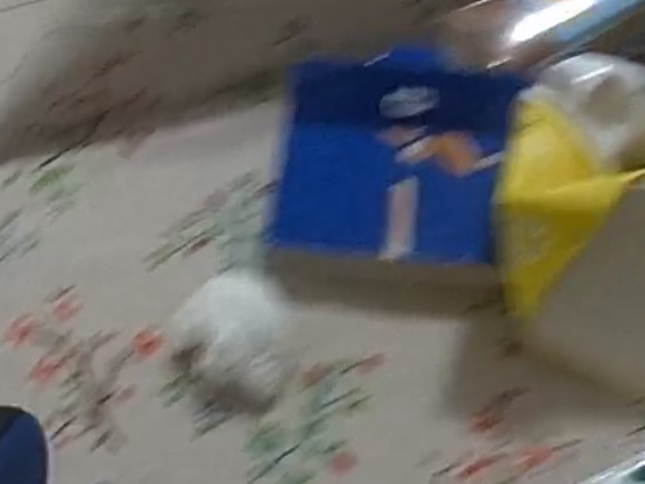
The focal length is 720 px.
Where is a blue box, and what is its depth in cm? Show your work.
Pixel: (390, 141)
Endpoints: (377, 263), (414, 48)
Size in pixels = √((414 - 377)² + (263 - 48)²) = 218 px
Real size ≈ 7.8 cm
Depth = focal length · real size / size in pixels = 720 · 7.8 / 218 = 25.8 cm
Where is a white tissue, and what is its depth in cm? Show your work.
Pixel: (229, 329)
Endpoints: (195, 293), (286, 383)
Size in pixels = √((286 - 195)² + (383 - 293)²) = 128 px
Real size ≈ 4.2 cm
Depth = focal length · real size / size in pixels = 720 · 4.2 / 128 = 23.6 cm
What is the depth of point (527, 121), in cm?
22.0
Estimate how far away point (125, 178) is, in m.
0.276
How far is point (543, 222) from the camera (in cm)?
20.2
